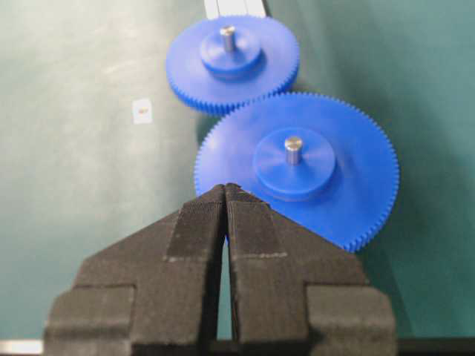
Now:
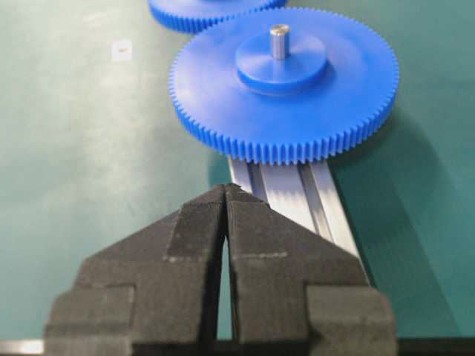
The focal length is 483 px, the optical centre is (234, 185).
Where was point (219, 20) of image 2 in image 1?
[236, 106]
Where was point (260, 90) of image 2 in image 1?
[276, 195]
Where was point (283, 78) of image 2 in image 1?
[295, 187]
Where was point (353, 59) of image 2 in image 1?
[359, 159]
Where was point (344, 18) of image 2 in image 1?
[350, 108]
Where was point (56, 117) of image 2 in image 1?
[88, 188]
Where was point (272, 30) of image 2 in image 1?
[286, 143]
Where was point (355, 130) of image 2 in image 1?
[359, 240]
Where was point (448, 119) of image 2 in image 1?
[443, 199]
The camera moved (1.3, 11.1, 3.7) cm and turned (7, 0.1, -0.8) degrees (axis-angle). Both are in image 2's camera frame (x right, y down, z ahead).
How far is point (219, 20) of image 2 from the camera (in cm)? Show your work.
In image 1: (236, 106)
Lens distortion: small
Without the rotation = (236, 106) rotated by (-7, -0.1, 0.8) degrees = (236, 166)
Parallax in y = 166 − 20 = 146 px
Pixels from centre = 166 − 185 = -19 px
Depth = (focal length × move down − pixels from centre × move ahead) ÷ parallax = (483 × 11.1 − (-19) × 3.7) ÷ 146 = (5361.3 − (-70.3)) ÷ 146 = 5431.6 ÷ 146 = 37.2 cm
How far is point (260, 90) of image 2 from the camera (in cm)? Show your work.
In image 1: (276, 195)
Lens distortion: small
Without the rotation = (276, 195) rotated by (-7, -0.1, 0.8) degrees = (275, 255)
Parallax in y = 255 − 90 = 165 px
Pixels from centre = 255 − 185 = 70 px
Depth = (focal length × move down − pixels from centre × move ahead) ÷ parallax = (483 × 11.1 − 70 × 3.7) ÷ 165 = (5361.3 − 259) ÷ 165 = 5102.3 ÷ 165 = 30.9 cm
